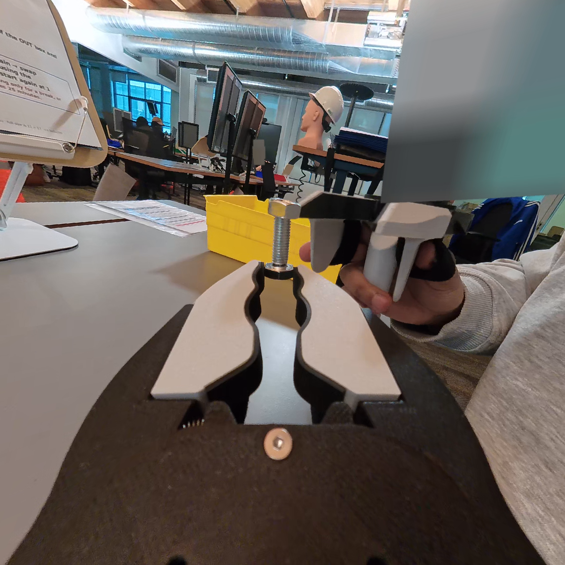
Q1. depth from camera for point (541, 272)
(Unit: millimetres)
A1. 234

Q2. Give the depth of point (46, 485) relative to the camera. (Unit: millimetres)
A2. 124

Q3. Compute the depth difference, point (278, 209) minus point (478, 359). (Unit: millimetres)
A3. -1527

